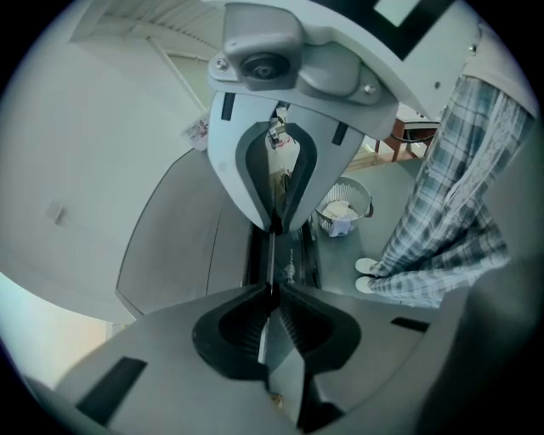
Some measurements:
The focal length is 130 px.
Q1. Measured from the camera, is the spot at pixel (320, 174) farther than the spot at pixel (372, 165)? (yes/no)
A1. No

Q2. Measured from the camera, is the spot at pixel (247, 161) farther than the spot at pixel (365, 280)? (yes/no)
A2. No

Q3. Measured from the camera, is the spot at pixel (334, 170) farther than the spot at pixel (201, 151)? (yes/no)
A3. No

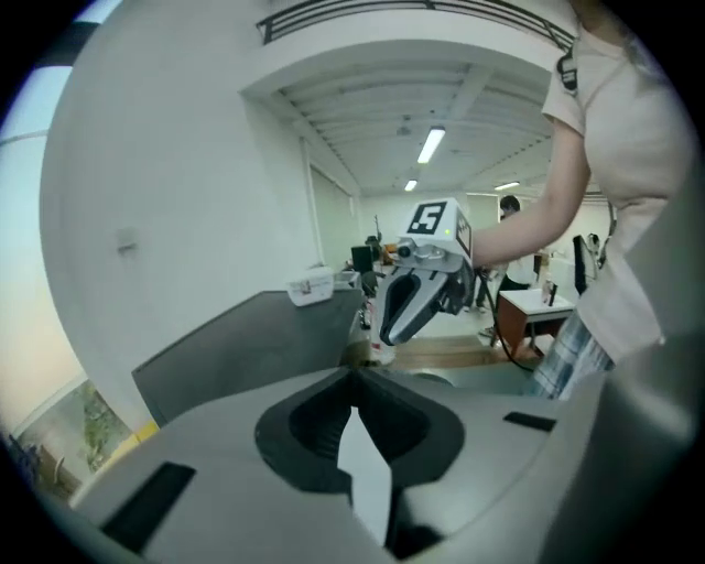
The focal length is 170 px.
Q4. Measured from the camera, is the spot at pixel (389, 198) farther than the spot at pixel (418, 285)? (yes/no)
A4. Yes

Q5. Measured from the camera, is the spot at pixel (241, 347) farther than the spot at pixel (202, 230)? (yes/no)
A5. No

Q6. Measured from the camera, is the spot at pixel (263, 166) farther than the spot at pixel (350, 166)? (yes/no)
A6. No

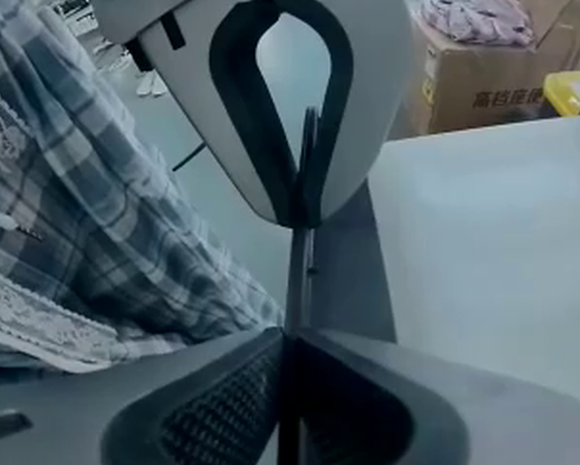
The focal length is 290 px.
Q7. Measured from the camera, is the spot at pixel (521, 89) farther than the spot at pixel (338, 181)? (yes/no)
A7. Yes

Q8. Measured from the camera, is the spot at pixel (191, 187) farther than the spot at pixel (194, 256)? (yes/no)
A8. Yes

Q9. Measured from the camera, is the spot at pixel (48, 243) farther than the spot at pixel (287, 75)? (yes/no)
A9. No

